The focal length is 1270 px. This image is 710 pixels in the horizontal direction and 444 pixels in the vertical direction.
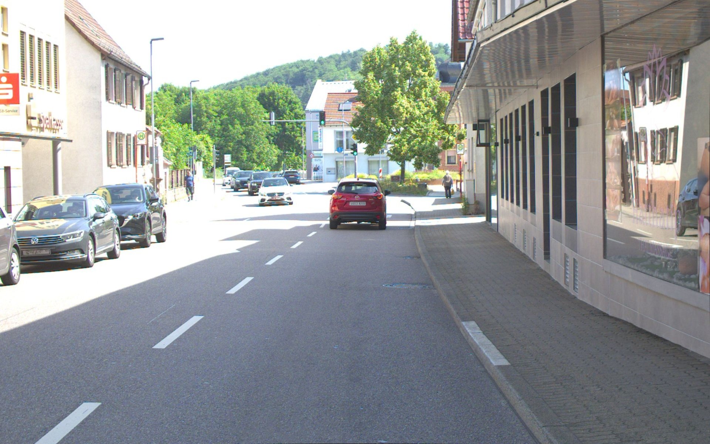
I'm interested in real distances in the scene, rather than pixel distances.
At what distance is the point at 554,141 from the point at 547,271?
2.12 meters

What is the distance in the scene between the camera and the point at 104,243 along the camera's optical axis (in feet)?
82.7

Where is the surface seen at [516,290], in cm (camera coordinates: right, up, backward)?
(220, -97, -1700)

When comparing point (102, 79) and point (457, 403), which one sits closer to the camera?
point (457, 403)

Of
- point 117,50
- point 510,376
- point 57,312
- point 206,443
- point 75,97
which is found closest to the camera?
point 206,443

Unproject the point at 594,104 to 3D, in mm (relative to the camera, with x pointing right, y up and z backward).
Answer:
(2746, 1273, -14365)

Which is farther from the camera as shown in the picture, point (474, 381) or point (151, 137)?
point (151, 137)

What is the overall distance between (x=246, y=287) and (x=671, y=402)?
1115 cm

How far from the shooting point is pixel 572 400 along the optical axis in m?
8.66

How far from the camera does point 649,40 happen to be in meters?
13.4

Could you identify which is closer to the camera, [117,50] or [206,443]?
[206,443]

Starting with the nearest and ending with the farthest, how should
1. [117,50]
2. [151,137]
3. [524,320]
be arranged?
[524,320], [117,50], [151,137]

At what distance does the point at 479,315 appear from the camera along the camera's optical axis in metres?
14.4

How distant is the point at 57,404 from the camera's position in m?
8.86

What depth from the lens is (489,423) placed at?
846cm

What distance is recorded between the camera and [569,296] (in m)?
16.0

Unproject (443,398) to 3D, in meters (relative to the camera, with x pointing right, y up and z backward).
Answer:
(0.67, -1.34, -9.46)

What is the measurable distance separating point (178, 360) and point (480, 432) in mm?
3860

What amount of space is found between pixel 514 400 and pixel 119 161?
4215cm

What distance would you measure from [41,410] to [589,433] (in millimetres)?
3637

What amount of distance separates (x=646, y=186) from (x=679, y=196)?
241 cm

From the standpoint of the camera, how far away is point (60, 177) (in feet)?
163

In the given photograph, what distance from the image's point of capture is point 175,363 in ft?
36.1
